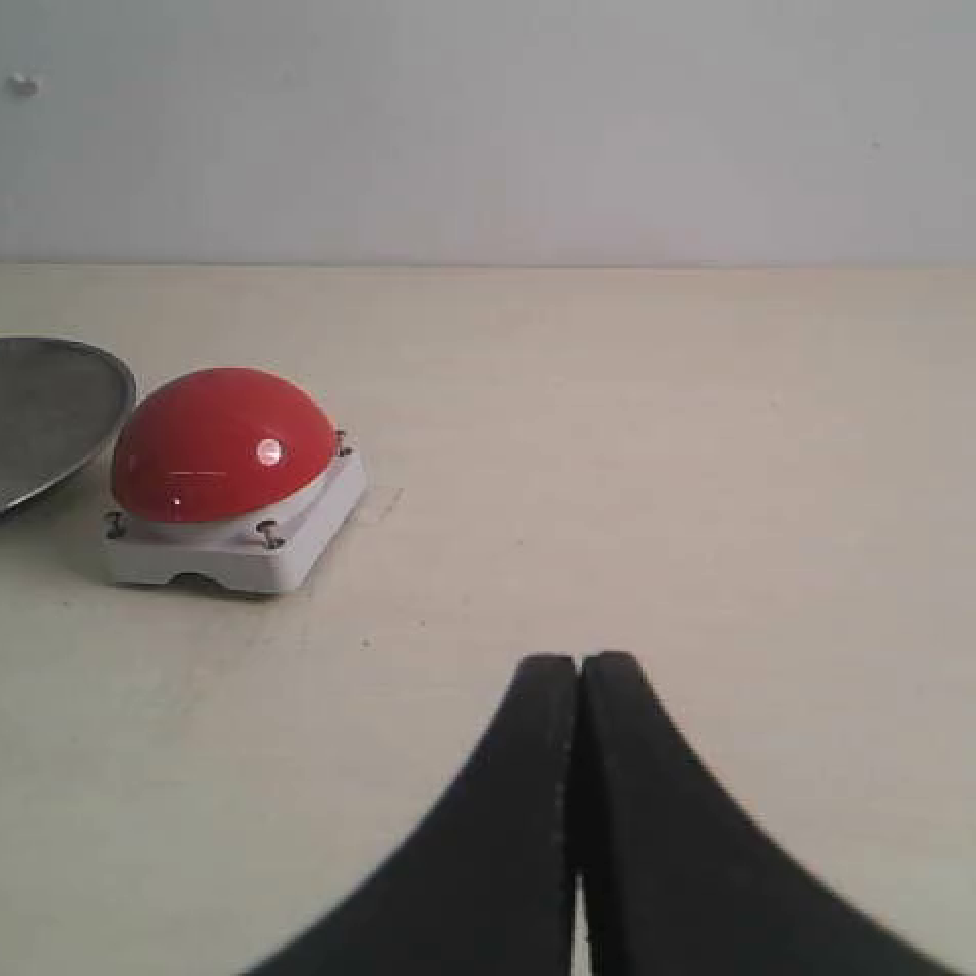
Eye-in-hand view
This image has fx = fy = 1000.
### Would the gripper still be short of the red button at 222,448 after advancing 6.9 inches in the direction it points?
[1] No
[2] Yes
2

### In order to align with the red button at 222,448, should the arm translate left or right?
[1] right
[2] left
2

